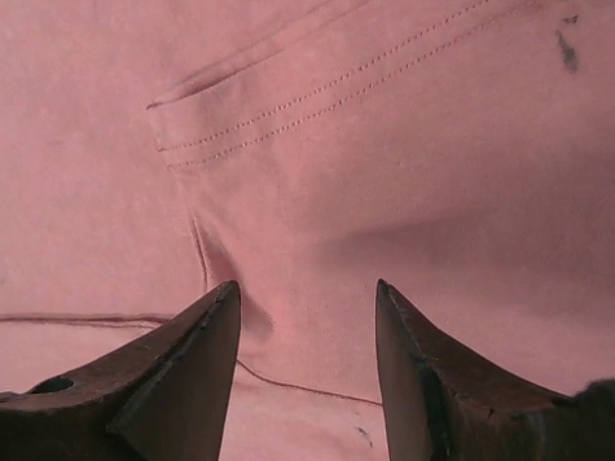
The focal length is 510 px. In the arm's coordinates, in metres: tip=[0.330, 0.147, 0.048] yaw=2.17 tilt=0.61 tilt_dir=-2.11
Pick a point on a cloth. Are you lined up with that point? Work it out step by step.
Cloth: pixel (473, 115)
Spot straight below the gripper: (338, 253)
Error right in the image ≈ 0.042 m
Error up in the image ≈ 0.049 m
Image right, in the arm's axes = (cos(yaw), sin(yaw)) = (cos(2.17), sin(2.17)) = (-0.564, 0.826)
Image up, in the arm's axes = (-sin(yaw), cos(yaw)) = (-0.826, -0.564)
Move = error right × image right + error up × image up = 0.042 × (-0.564, 0.826) + 0.049 × (-0.826, -0.564) = (-0.064, 0.007) m
New position = tip + move = (0.330, 0.147) + (-0.064, 0.007) = (0.266, 0.154) m
Length of the move = √((-0.064)² + 0.007²) = 0.064 m
Lined up (within 0.02 m)? 0.064 ≥ 0.02, so no
